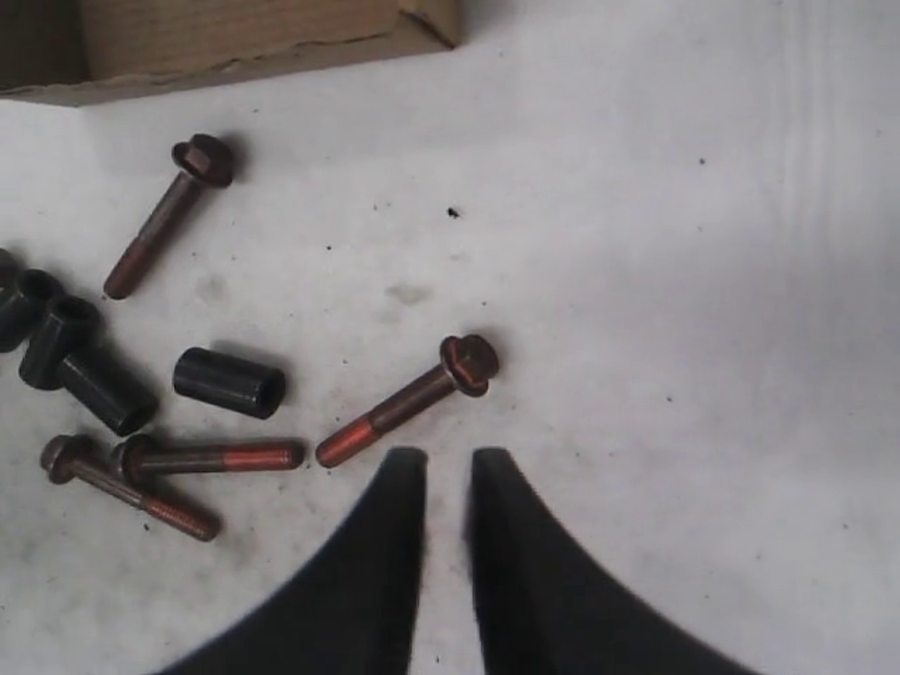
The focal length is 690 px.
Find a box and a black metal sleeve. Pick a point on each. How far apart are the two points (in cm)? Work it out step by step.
Box: at (71, 52), depth ≈ 24.6 cm
Black metal sleeve: at (222, 380), depth ≈ 23.6 cm
Gap in the image plane ≈ 12.8 cm
Depth gap = 24.6 - 23.6 = 1.0 cm
Total distance = sqrt(gap in the image plane^2 + depth gap^2) = sqrt(12.8^2 + 1.0^2) = 12.8 cm
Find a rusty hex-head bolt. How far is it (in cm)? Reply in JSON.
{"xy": [204, 161], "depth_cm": 22.5}
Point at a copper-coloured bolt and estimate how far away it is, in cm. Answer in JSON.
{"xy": [138, 457], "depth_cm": 25.7}
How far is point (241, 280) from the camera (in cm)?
24.4
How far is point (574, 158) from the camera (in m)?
0.201
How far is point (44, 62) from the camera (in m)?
0.237
